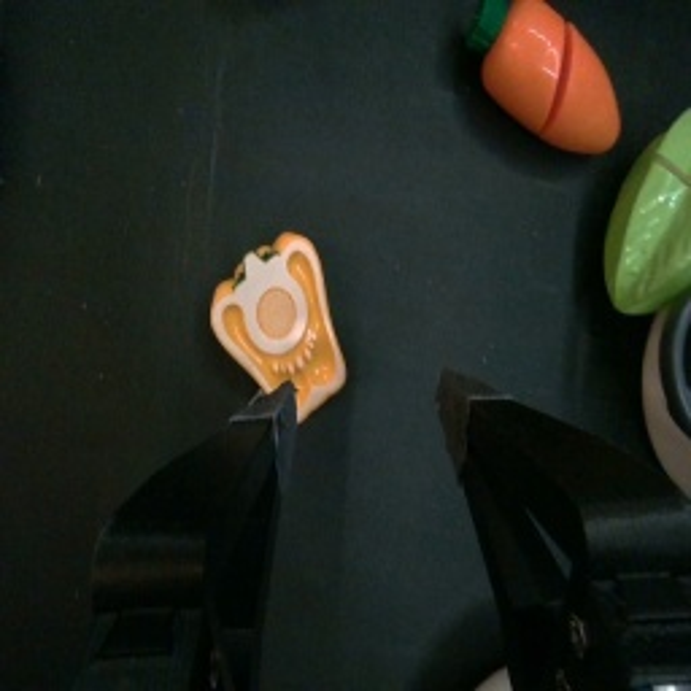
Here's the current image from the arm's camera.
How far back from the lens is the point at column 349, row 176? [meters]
0.214 meters.
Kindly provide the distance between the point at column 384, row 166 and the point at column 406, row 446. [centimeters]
10.8 centimeters.
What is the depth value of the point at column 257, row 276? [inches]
7.2 inches.
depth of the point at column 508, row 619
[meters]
0.103 meters.
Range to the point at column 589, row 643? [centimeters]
7.2 centimeters.
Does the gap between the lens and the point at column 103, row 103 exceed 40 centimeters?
No.
